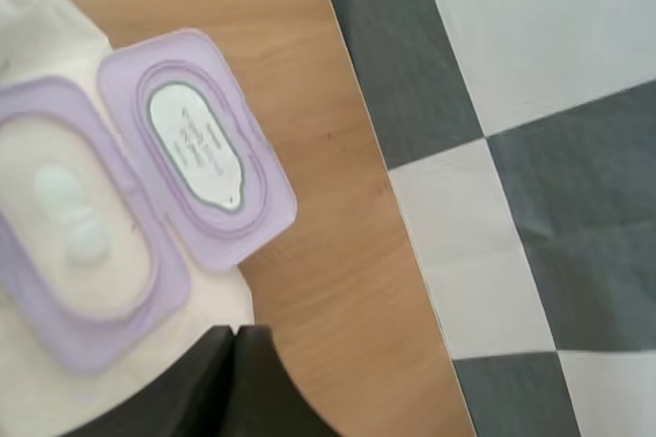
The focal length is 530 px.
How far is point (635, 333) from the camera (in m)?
0.32
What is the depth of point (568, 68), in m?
0.32
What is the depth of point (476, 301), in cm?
39.0
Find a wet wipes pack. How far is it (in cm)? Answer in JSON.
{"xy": [173, 96], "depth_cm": 24.7}
